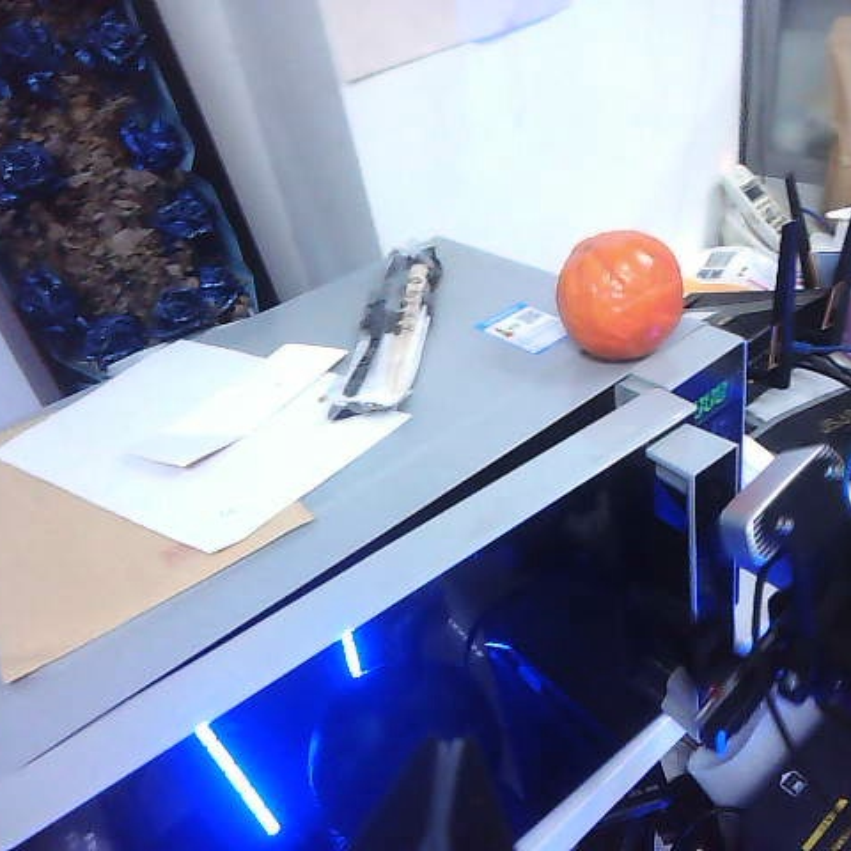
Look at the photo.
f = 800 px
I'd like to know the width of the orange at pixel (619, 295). about 7.5 cm
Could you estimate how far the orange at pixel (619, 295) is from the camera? about 45.0 cm
